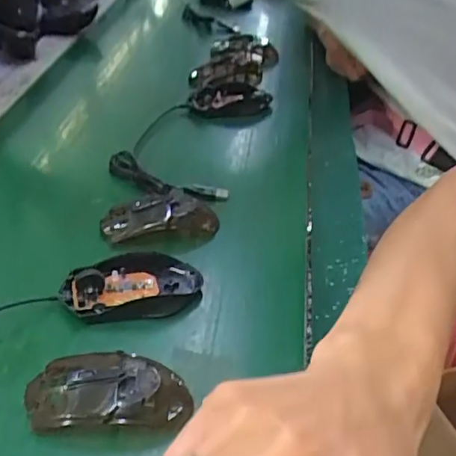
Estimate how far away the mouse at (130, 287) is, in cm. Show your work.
Opposite edges: (58, 292), (204, 280)
Actual span ≈ 12.1 cm
Span in pixels = √((204 - 58)² + (292 - 280)²) = 146 px
Focal length ≈ 550 px
Depth = focal length × actual span / span in pixels = 550 × 12.1 / 146 = 45.6 cm
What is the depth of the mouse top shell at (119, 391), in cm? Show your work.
Opposite edges: (23, 397), (192, 396)
Actual span ≈ 11.3 cm
Span in pixels = √((192 - 23)² + (397 - 396)²) = 169 px
Depth = focal length × actual span / span in pixels = 550 × 11.3 / 169 = 36.8 cm
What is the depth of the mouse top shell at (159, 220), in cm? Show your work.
Opposite edges: (99, 224), (217, 216)
Actual span ≈ 11.2 cm
Span in pixels = √((217 - 99)² + (224 - 216)²) = 118 px
Depth = focal length × actual span / span in pixels = 550 × 11.2 / 118 = 52.2 cm
